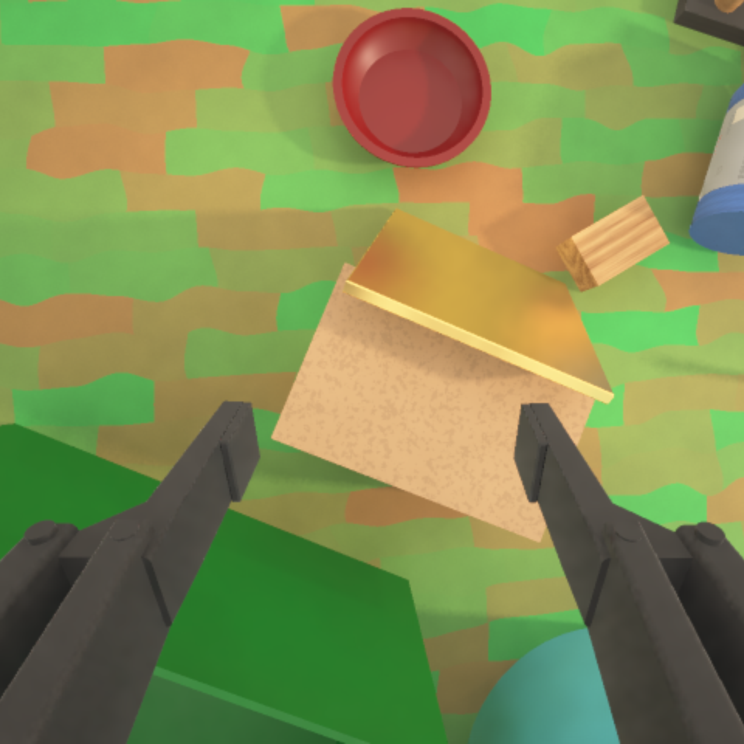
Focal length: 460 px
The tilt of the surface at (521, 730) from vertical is 7°.
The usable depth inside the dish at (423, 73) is 1.2 cm.
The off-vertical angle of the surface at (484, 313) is 35°.
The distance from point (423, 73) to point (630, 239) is 14.5 cm.
